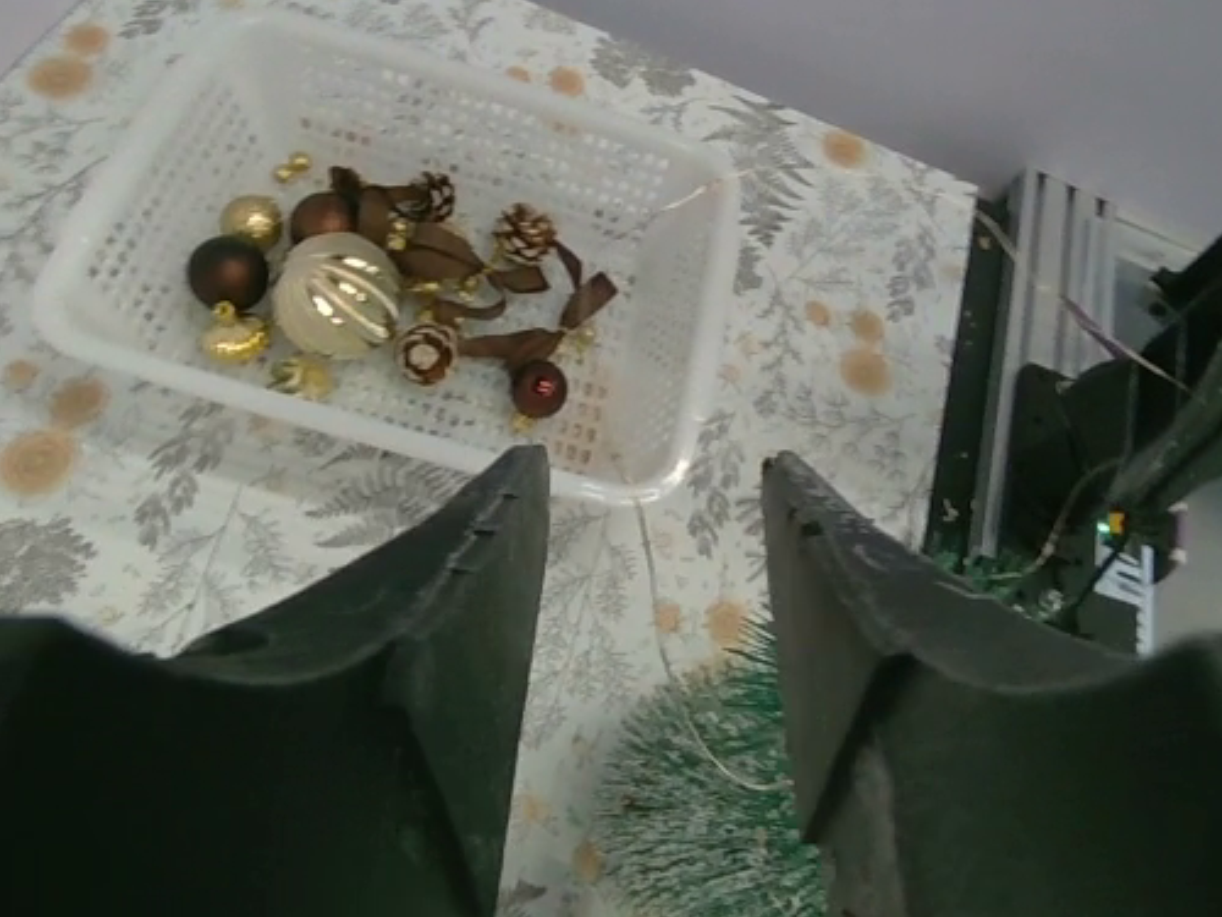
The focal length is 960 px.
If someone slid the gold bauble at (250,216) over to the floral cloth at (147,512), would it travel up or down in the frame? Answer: Down
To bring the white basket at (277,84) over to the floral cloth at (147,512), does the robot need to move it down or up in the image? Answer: Down
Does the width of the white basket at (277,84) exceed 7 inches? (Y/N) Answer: Y
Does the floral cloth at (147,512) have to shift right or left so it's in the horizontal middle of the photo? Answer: Right
